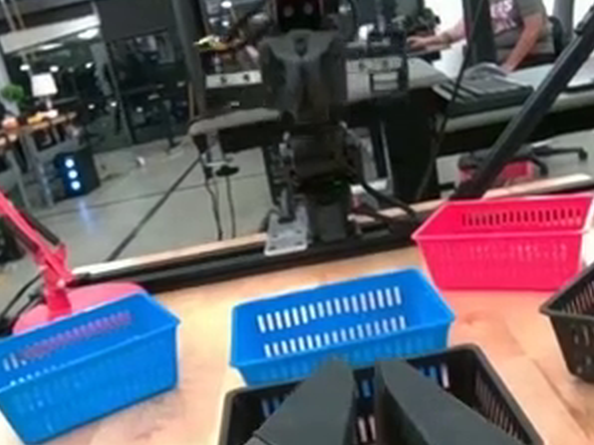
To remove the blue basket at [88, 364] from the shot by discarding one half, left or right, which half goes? left
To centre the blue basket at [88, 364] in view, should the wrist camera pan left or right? left
